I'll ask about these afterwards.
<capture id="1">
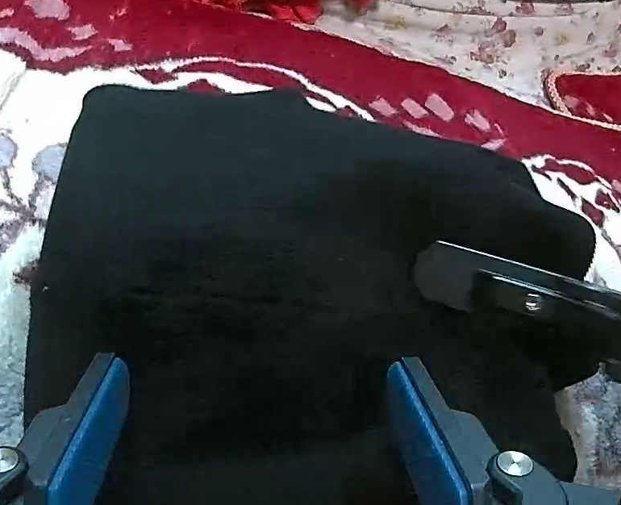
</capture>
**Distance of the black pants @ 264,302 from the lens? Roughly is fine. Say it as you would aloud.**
six inches

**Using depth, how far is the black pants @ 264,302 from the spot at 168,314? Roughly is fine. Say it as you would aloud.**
one inch

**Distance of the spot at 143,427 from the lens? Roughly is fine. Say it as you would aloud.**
five inches

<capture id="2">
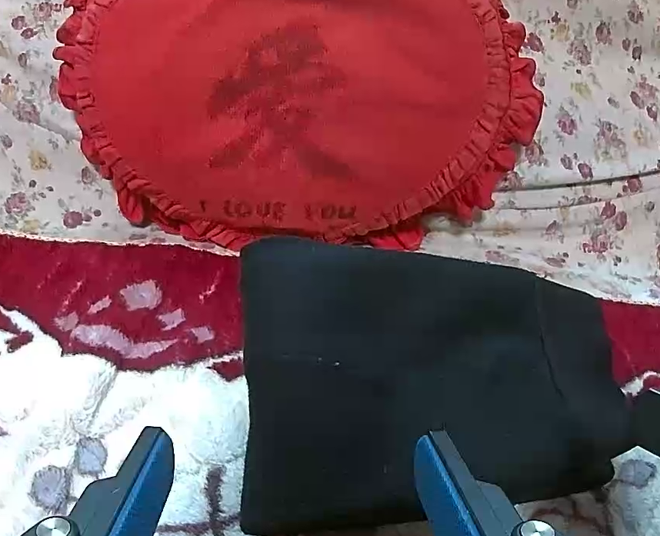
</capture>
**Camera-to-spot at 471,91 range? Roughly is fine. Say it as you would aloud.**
fifteen inches

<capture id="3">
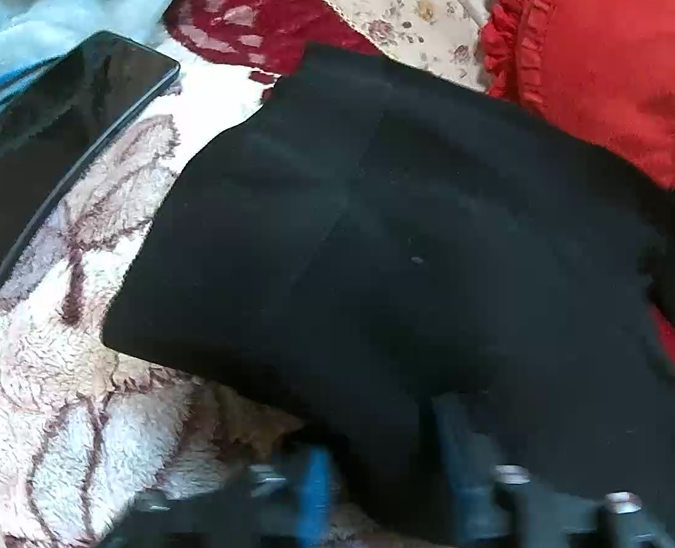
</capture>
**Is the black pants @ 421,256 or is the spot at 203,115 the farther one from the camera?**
the spot at 203,115

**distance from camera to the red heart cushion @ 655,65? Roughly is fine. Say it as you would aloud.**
eight inches

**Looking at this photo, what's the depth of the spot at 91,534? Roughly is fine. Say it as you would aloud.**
three inches

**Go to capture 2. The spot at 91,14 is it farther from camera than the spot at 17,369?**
yes

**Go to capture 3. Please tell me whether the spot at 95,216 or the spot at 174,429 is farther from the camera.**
the spot at 95,216

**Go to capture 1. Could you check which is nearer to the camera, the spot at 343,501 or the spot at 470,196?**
the spot at 343,501

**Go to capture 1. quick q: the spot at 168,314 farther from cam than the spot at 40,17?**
no

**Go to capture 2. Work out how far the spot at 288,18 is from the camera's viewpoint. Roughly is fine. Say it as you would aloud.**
thirteen inches

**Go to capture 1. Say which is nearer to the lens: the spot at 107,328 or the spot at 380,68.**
the spot at 107,328

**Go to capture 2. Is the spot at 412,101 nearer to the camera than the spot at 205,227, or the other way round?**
the spot at 412,101

